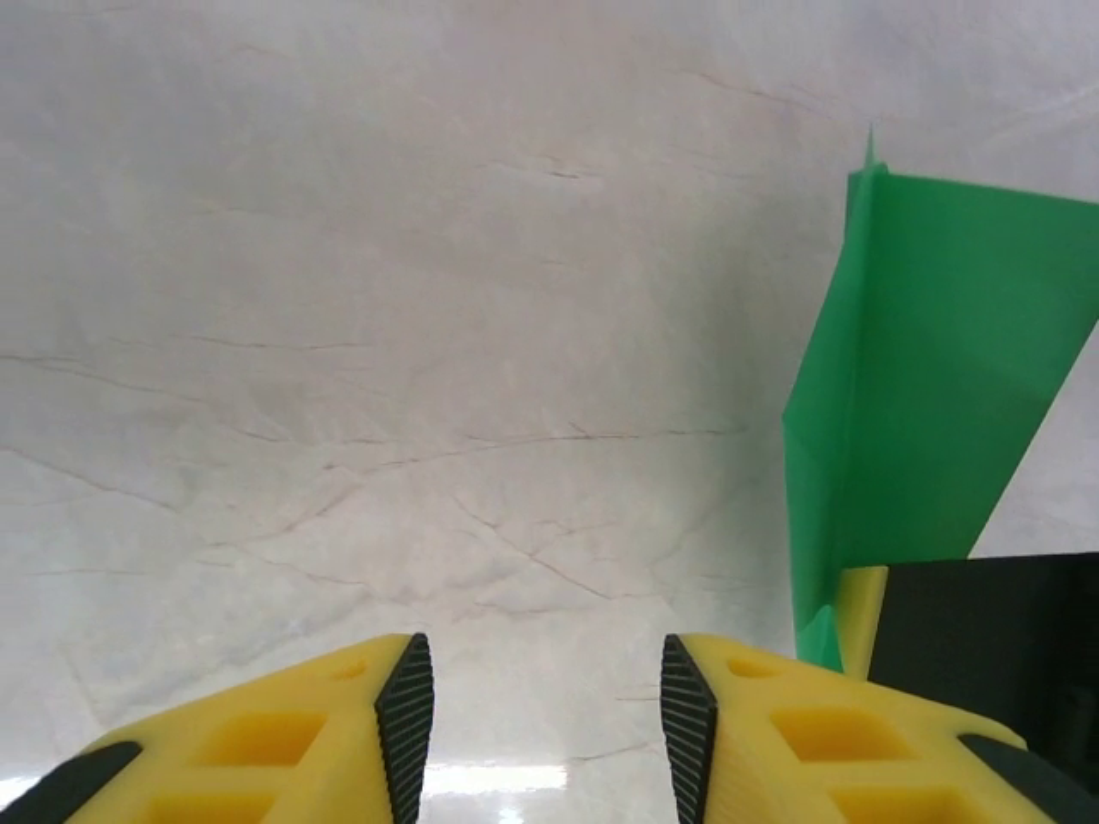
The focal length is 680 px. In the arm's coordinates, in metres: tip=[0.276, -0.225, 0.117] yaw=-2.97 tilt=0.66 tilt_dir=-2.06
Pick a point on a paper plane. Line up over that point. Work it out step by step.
Paper plane: pixel (936, 378)
Going straight down, the gripper lands at: (384, 560)
Offset right in the picture ≈ 0.139 m
Offset up in the picture ≈ 0.049 m
Picture right, in the arm's axes = (cos(yaw), sin(yaw)) = (cos(-2.97), sin(-2.97)) = (-0.985, -0.171)
Picture up, in the arm's axes = (-sin(yaw), cos(yaw)) = (0.171, -0.985)
Move = offset right × picture right + offset up × picture up = 0.139 × (-0.985, -0.171) + 0.049 × (0.171, -0.985) = (-0.129, -0.072) m
Goal = tip + move = (0.276, -0.225) + (-0.129, -0.072) = (0.147, -0.297) m
Distance to move = √((-0.129)² + (-0.072)²) = 0.148 m
Lined up before moving (within 0.02 m)? 0.148 ≥ 0.02, so no
